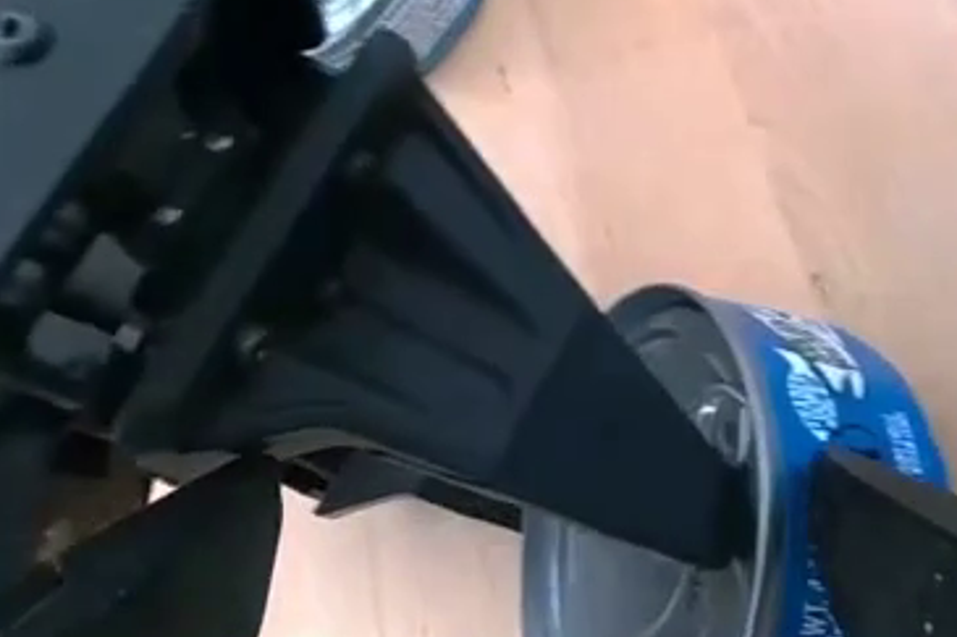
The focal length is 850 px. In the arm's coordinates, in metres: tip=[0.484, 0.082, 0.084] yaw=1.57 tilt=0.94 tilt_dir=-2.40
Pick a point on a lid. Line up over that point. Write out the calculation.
Lid: pixel (638, 619)
Where the gripper would land: (552, 490)
Error right in the image ≈ -0.012 m, after correcting for the viewing angle (in raw pixels, the point is right of the landing spot)
Error up in the image ≈ -0.017 m
Image right, in the arm's axes = (cos(yaw), sin(yaw)) = (cos(1.57), sin(1.57)) = (0.001, 1.000)
Image up, in the arm's axes = (-sin(yaw), cos(yaw)) = (-1.000, 0.001)
Move = error right · image right + error up · image up = -0.012 · (0.001, 1.000) + (-0.017) · (-1.000, 0.001) = (0.017, -0.012) m
New position = tip + move = (0.484, 0.082) + (0.017, -0.012) = (0.501, 0.070) m
Length of the move = √(0.017² + (-0.012)²) = 0.021 m
Lined up before moving (within 0.02 m)? 0.021 ≥ 0.02, so no
